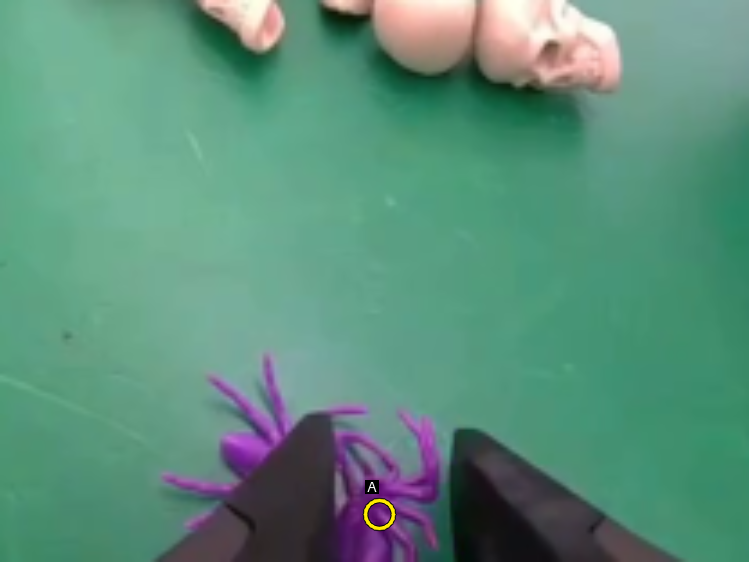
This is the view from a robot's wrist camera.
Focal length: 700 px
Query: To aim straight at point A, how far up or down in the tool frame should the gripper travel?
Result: Viewed through the wrist-mounted camera, point A is displaced vertically from the gripper's boresight by 0.3 inches down.
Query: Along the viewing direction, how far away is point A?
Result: Point A appears at a camera distance of 4.3 inches.
